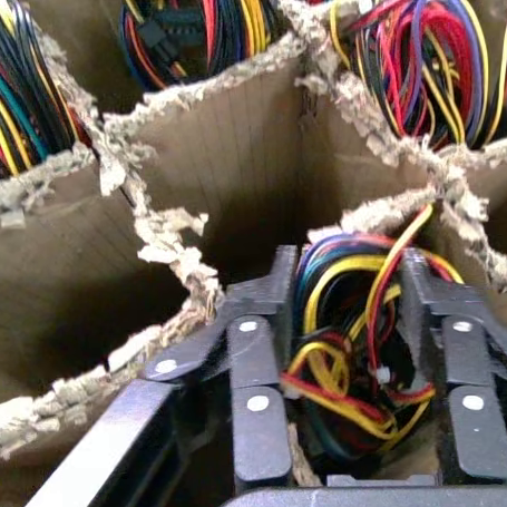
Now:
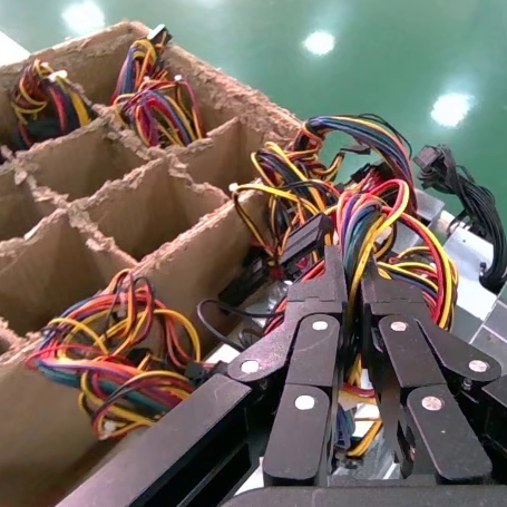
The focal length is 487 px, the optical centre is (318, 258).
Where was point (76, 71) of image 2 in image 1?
out of view
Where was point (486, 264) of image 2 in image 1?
out of view
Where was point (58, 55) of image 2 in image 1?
out of view
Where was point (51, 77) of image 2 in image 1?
out of view
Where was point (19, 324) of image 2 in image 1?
hidden
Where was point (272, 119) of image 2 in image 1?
out of view
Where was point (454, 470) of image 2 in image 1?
on the gripper
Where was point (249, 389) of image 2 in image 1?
on the gripper
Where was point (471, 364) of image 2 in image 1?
on the gripper
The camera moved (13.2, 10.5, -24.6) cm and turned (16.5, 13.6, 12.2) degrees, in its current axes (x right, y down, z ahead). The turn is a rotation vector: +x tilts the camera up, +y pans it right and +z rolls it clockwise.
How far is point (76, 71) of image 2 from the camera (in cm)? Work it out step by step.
Same point in image 1: out of view, so can't triangulate
Depth by eye ≈ 47.9 cm
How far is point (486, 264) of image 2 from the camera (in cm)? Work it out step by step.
Same point in image 1: out of view, so can't triangulate
Depth by eye ≈ 42.3 cm
